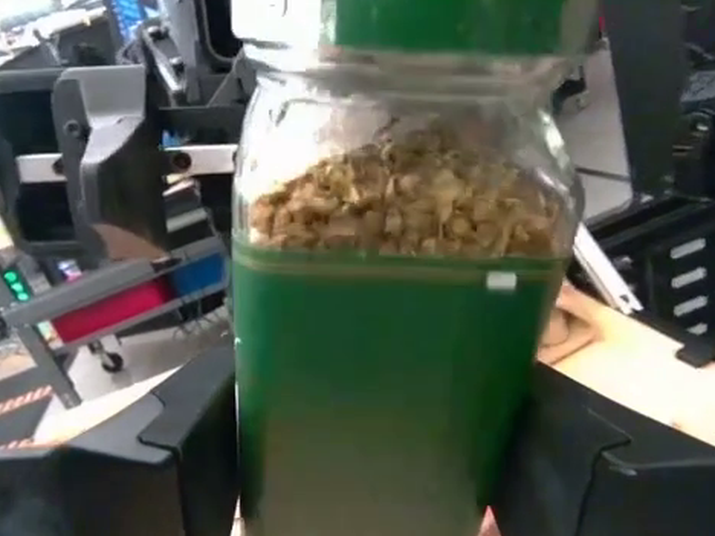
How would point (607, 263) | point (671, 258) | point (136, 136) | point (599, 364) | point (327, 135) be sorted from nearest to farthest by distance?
1. point (327, 135)
2. point (136, 136)
3. point (599, 364)
4. point (607, 263)
5. point (671, 258)

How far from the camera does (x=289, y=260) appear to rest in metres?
0.060

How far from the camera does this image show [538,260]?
63 mm

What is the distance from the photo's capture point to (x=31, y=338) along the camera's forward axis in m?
2.030

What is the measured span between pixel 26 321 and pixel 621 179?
335.5 cm

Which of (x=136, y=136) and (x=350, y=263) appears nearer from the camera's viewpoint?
(x=350, y=263)

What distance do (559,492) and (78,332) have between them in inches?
97.00

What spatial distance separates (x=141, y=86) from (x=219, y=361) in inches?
3.86

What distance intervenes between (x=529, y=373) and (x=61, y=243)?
0.157 metres

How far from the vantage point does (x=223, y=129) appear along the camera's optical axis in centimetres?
16.9

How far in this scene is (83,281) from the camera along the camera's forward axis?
6.715 ft

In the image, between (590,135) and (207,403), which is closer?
(207,403)

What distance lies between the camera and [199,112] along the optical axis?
166 millimetres

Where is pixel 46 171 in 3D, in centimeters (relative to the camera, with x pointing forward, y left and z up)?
(15.5, 10.4, 3.2)

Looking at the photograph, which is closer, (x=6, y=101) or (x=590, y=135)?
(x=6, y=101)

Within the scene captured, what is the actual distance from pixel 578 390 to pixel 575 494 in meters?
0.017

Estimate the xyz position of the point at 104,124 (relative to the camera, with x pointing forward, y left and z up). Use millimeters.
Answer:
(135, 73, 41)

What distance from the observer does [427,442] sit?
73 millimetres

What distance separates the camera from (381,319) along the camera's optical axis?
64 mm

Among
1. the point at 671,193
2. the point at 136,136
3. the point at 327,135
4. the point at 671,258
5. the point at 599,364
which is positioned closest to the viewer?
the point at 327,135

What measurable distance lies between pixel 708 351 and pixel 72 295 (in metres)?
2.205

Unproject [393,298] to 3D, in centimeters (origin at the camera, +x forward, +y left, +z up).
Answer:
(6.3, -0.4, -0.4)

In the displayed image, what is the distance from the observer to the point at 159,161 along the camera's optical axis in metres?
0.153
